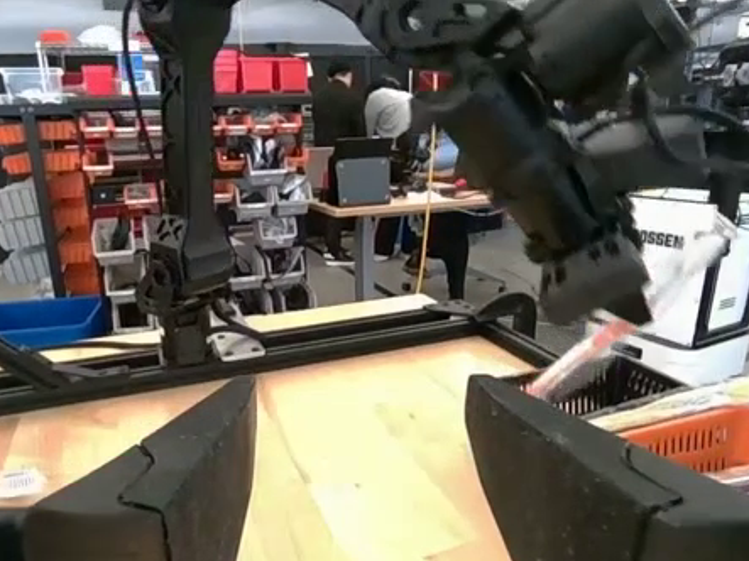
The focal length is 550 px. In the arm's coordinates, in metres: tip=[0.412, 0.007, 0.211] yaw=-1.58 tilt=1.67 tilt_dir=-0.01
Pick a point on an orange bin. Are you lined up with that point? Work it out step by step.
Orange bin: pixel (731, 436)
Where the gripper would land if lowered vertically: below the picture
Gap right in the picture: about 0.287 m
Gap up in the picture: about 0.256 m
Picture right, in the arm's axes = (cos(yaw), sin(yaw)) = (cos(-1.58), sin(-1.58)) = (-0.009, -1.000)
Picture up, in the arm's axes = (-sin(yaw), cos(yaw)) = (1.000, -0.009)
Move = gap right * picture right + gap up * picture up = 0.287 * (-0.009, -1.000) + 0.256 * (1.000, -0.009) = (0.253, -0.289) m
Target = tip + move = (0.412, 0.007) + (0.253, -0.289) = (0.665, -0.282) m
Distance to move = sqrt(0.253^2 + (-0.289)^2) = 0.384 m
Lined up (within 0.02 m)? 0.384 >= 0.02, so no
